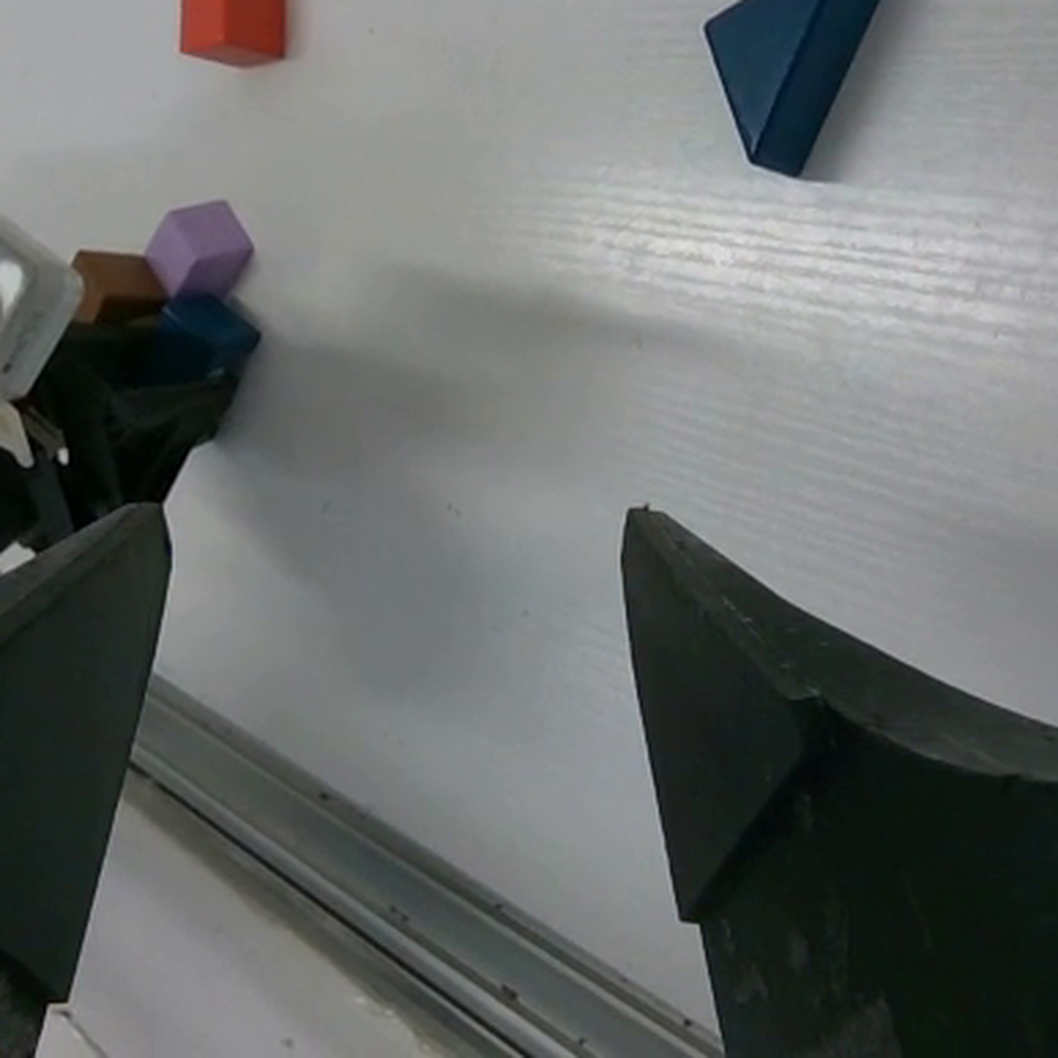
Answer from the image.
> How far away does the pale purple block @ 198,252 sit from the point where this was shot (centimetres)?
~43.2 centimetres
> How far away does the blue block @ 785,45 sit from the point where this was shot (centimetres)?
~26.0 centimetres
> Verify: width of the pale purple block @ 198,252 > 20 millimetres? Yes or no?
yes
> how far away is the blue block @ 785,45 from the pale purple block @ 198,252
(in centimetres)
~25.0 centimetres
